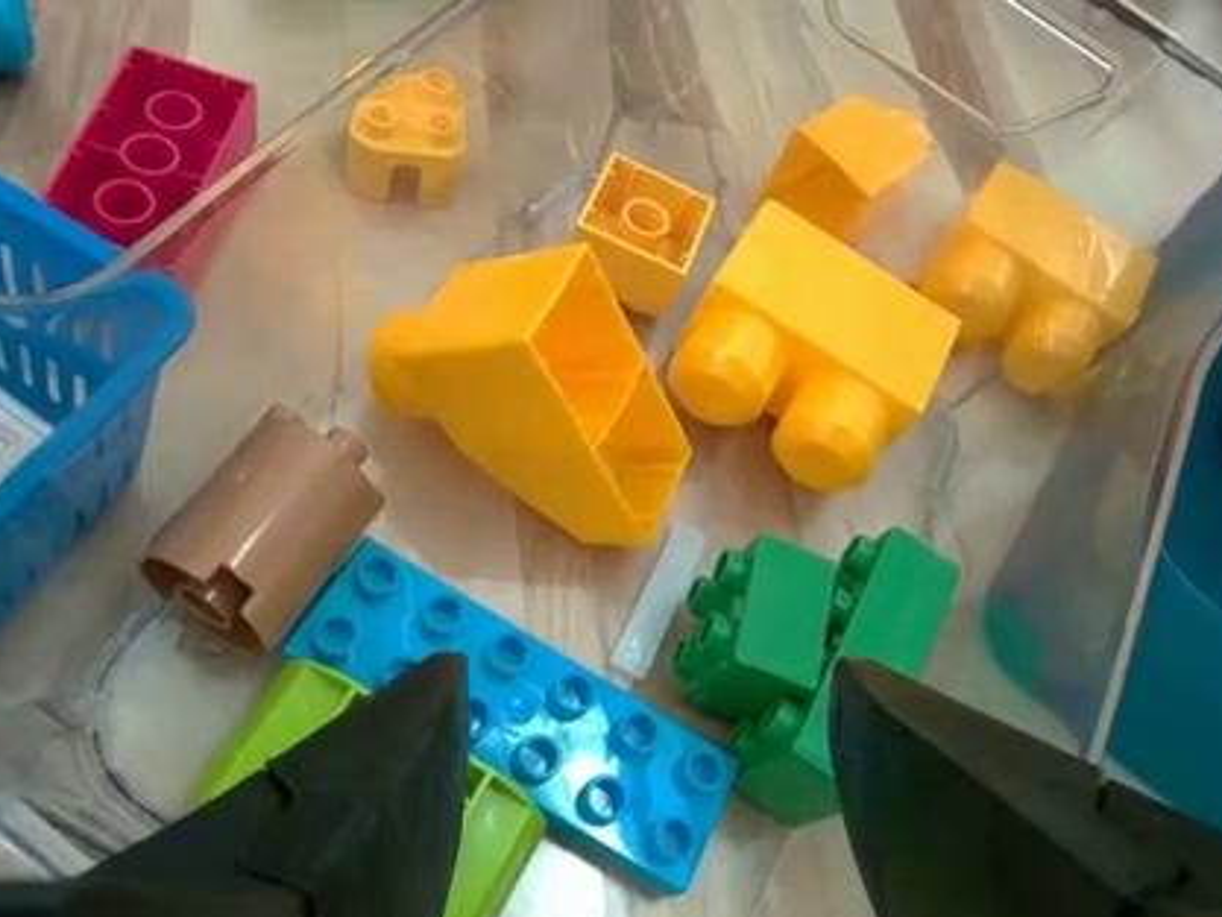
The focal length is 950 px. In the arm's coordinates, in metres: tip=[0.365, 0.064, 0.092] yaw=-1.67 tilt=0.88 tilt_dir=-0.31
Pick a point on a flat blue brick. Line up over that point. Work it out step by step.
Flat blue brick: pixel (508, 719)
Going straight down, the gripper lands at: (508, 835)
Error right in the picture ≈ 0.001 m
Error up in the picture ≈ 0.025 m
Picture right, in the arm's axes = (cos(yaw), sin(yaw)) = (cos(-1.67), sin(-1.67)) = (-0.099, -0.995)
Picture up, in the arm's axes = (-sin(yaw), cos(yaw)) = (0.995, -0.099)
Move = error right × picture right + error up × picture up = 0.001 × (-0.099, -0.995) + 0.025 × (0.995, -0.099) = (0.025, -0.003) m
Goal = tip + move = (0.365, 0.064) + (0.025, -0.003) = (0.390, 0.061) m
Length of the move = √(0.025² + (-0.003)²) = 0.025 m
Already lined up (within 0.02 m)? 0.025 ≥ 0.02, so no
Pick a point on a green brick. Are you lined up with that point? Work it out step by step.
Green brick: pixel (798, 646)
Going straight down, the gripper lands at: (508, 835)
Error right in the picture ≈ 0.058 m
Error up in the picture ≈ 0.040 m
Picture right, in the arm's axes = (cos(yaw), sin(yaw)) = (cos(-1.67), sin(-1.67)) = (-0.099, -0.995)
Picture up, in the arm's axes = (-sin(yaw), cos(yaw)) = (0.995, -0.099)
Move = error right × picture right + error up × picture up = 0.058 × (-0.099, -0.995) + 0.040 × (0.995, -0.099) = (0.034, -0.062) m
Goal = tip + move = (0.365, 0.064) + (0.034, -0.062) = (0.399, 0.002) m
Length of the move = √(0.034² + (-0.062)²) = 0.071 m
Lined up (within 0.02 m)? 0.071 ≥ 0.02, so no
